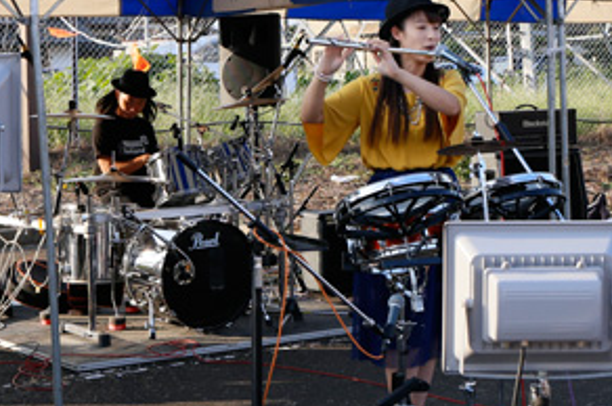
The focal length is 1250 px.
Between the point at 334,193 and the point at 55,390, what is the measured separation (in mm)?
9149

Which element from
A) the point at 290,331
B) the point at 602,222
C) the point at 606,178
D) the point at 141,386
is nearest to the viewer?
the point at 602,222

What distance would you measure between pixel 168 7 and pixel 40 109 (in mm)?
5269

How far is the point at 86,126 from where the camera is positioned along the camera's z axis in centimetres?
1617

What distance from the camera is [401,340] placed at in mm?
4424

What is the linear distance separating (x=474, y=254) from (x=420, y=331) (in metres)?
1.90

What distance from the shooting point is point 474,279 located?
9.52 feet

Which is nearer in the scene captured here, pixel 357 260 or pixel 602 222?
pixel 602 222

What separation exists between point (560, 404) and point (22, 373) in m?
2.90

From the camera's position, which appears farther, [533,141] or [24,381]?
[533,141]

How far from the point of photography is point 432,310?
4829mm

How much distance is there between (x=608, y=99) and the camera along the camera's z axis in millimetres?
18454

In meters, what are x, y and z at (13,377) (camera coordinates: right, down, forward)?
(-1.59, 0.95, 6.79)

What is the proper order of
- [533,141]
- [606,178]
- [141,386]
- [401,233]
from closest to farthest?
1. [401,233]
2. [141,386]
3. [533,141]
4. [606,178]

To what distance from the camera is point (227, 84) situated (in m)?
9.42

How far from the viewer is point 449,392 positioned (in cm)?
642

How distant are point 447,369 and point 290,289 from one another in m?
6.11

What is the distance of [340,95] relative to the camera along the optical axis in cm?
481

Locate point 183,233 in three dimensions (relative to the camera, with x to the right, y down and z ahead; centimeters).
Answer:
(-74, 18, 749)

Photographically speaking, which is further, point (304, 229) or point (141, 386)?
point (304, 229)

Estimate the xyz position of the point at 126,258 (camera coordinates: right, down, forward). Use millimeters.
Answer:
(-1127, 349, 7824)

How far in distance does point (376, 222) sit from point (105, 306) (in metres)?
4.48

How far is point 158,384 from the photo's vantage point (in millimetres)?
6680
